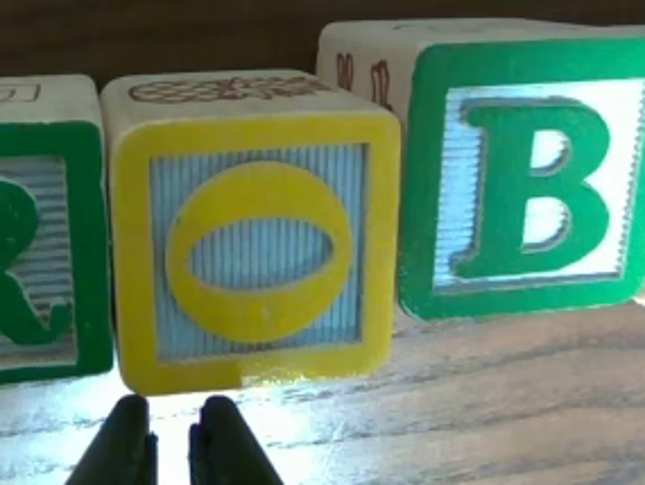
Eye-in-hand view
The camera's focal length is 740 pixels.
Tell which is farther away: pixel (x=139, y=266) or pixel (x=641, y=334). Answer in a sentence.
Between pixel (x=139, y=266) and pixel (x=641, y=334), the one lying at greater depth is pixel (x=641, y=334).

Say the depth of pixel (x=243, y=409). Answer in a sentence.
Looking through the camera, pixel (x=243, y=409) is about 0.119 m away.

Let me know the depth of pixel (x=329, y=239). Answer in a sentence.
Along the camera's viewing axis, pixel (x=329, y=239) is 0.079 m out.

